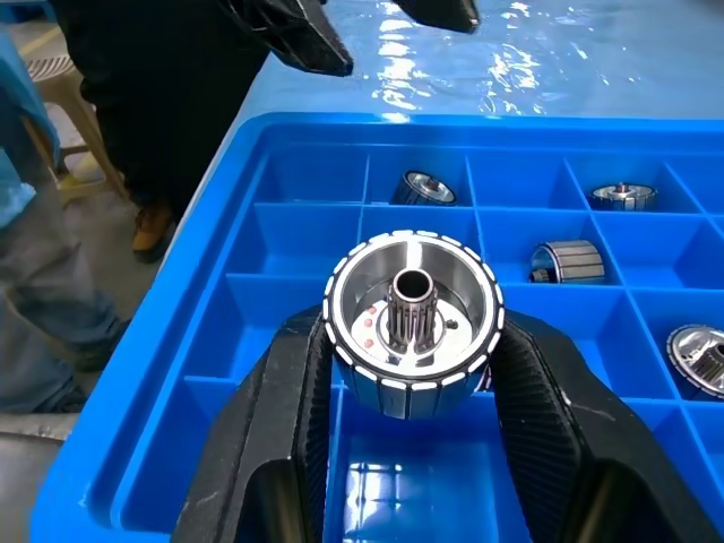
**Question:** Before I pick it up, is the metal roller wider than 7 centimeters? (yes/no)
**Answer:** No.

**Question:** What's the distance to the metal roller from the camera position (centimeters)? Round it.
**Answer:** About 8 centimeters.

